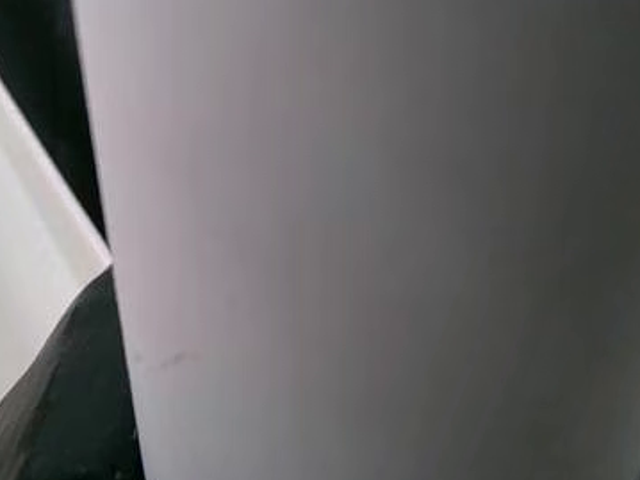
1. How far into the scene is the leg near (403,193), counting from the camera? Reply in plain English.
Roughly 0.047 meters from the viewpoint.
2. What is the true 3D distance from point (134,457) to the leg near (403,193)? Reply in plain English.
~0.032 meters
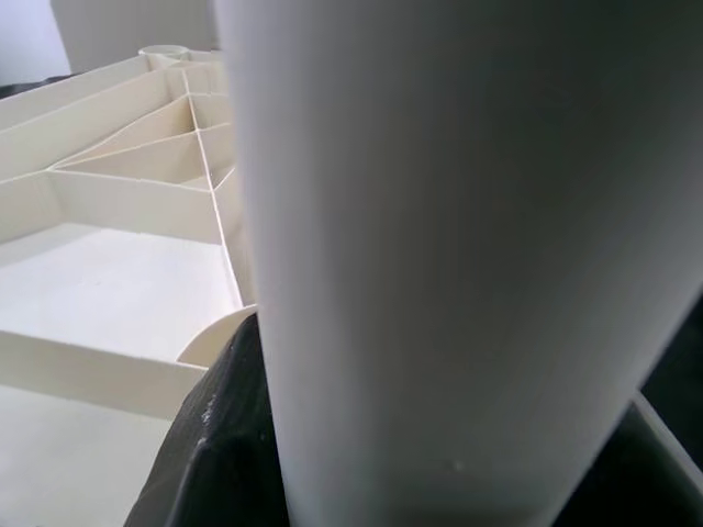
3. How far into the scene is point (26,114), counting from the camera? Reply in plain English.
Roughly 0.326 meters from the viewpoint.
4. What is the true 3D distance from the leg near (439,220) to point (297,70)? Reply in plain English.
~0.020 meters
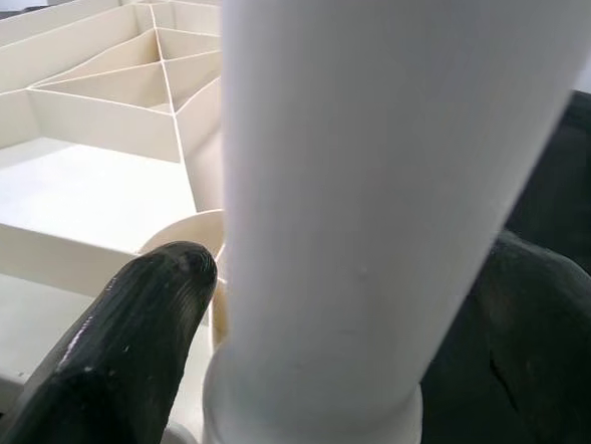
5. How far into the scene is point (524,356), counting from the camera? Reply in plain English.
Roughly 0.069 meters from the viewpoint.
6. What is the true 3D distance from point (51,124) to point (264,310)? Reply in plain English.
~0.242 meters
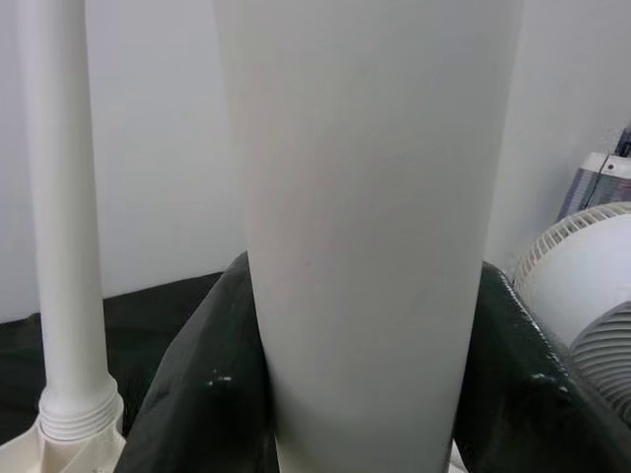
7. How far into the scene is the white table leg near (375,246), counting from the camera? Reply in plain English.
Roughly 0.051 meters from the viewpoint.
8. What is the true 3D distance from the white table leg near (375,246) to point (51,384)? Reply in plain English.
~0.375 meters
